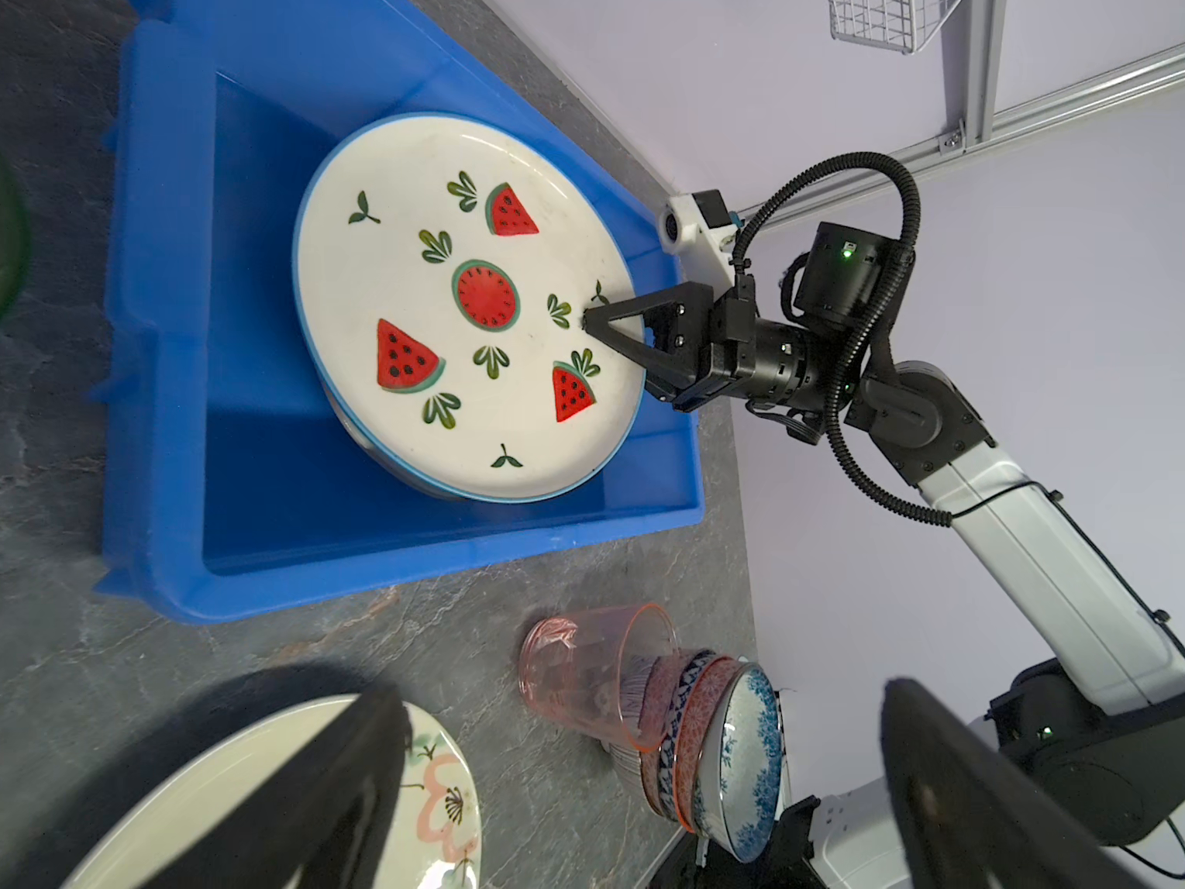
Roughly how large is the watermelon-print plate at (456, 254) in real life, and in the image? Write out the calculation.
Real size ≈ 20.4 cm
Edge pixels: (441, 115), (490, 500)
Apparent size = √((490 − 441)² + (500 − 115)²) = 388 px
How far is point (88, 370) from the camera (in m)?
0.20
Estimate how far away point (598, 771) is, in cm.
42.9
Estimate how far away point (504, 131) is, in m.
0.32
